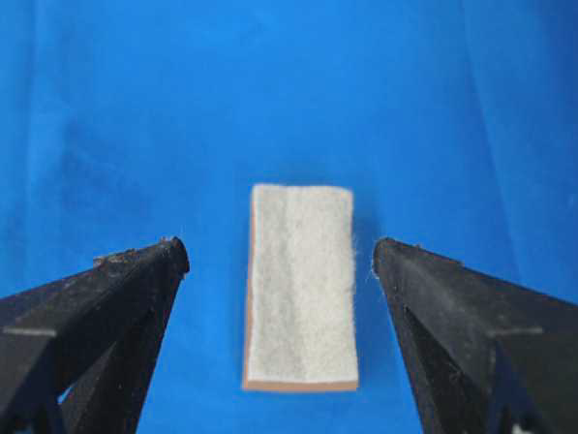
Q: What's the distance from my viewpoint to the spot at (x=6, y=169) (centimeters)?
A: Somewhere near 36.7 cm.
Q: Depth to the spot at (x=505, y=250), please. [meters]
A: Roughly 0.366 m from the viewpoint.
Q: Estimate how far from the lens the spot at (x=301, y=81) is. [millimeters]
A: That's 403 mm.
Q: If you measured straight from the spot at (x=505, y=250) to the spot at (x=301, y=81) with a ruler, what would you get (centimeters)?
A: 16.3 cm or so.
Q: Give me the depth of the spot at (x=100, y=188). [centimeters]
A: About 36.6 cm.
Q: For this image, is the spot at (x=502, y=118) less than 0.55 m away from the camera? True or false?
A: True
